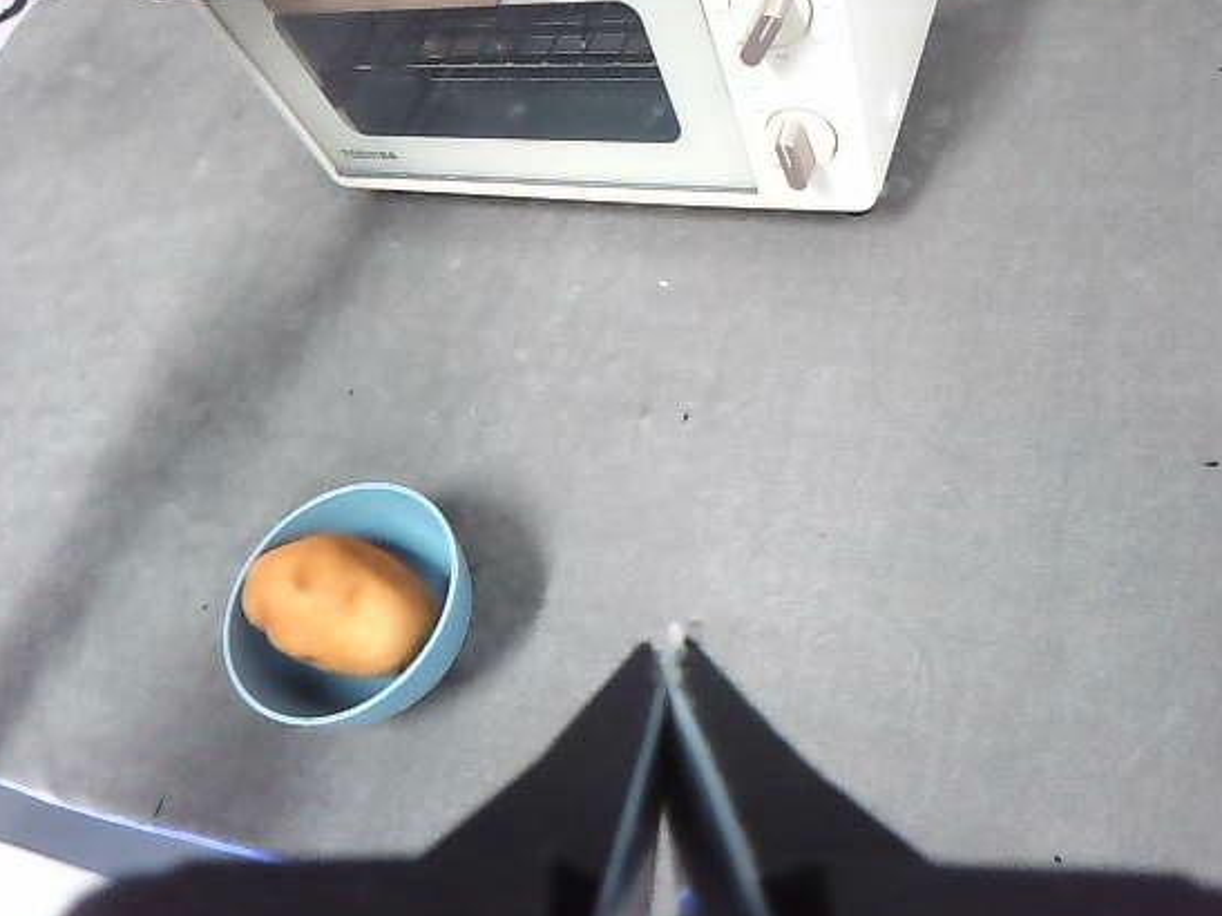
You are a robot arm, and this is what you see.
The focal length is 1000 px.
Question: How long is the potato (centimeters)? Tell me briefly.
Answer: I'd put the potato at 8.7 cm.

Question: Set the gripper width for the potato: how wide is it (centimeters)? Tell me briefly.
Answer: I'd put it at 6.1 cm.

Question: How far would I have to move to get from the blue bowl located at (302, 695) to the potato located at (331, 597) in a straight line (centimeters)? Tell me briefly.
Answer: I get 5.7 cm.

